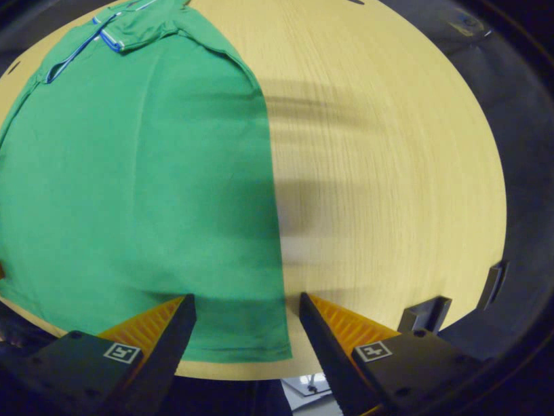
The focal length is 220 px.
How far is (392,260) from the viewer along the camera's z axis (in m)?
0.15

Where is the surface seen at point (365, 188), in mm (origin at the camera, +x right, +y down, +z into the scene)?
(65, -15, 147)

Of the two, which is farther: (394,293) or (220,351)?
(394,293)

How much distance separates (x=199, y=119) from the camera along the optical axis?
0.13 metres

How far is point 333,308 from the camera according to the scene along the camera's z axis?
0.12 metres

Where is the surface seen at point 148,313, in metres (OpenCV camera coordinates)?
(-0.072, 0.071, 0.095)

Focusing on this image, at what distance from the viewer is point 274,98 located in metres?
0.14

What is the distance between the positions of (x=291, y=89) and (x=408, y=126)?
0.11 metres

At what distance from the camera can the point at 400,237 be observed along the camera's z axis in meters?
0.15

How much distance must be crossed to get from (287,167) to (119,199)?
0.387ft

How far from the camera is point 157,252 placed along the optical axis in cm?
12.3

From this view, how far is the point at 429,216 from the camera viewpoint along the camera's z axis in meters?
0.15

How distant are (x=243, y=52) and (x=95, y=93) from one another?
144mm

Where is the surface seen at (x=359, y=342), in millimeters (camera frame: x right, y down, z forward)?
(43, 72, 79)

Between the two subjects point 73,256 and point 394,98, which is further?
point 394,98

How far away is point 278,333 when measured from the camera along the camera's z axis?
13.3 centimetres

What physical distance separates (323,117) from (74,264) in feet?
0.77

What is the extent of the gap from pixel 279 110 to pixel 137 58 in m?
0.15

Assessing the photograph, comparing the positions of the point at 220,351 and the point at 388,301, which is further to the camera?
the point at 388,301

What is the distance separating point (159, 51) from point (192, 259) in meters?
0.21

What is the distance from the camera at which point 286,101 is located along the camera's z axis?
14.3cm
